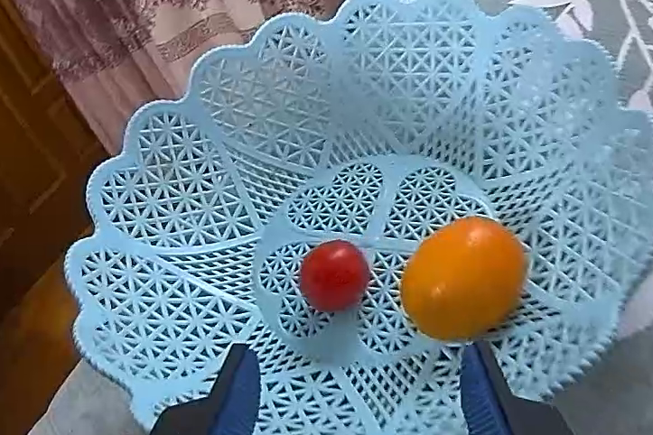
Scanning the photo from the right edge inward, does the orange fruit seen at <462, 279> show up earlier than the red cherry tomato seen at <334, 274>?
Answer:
yes
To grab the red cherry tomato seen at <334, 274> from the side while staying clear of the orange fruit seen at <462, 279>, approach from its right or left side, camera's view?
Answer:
left
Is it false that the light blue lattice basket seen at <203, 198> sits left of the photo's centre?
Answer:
no
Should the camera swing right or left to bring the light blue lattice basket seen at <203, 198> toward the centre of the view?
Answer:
left
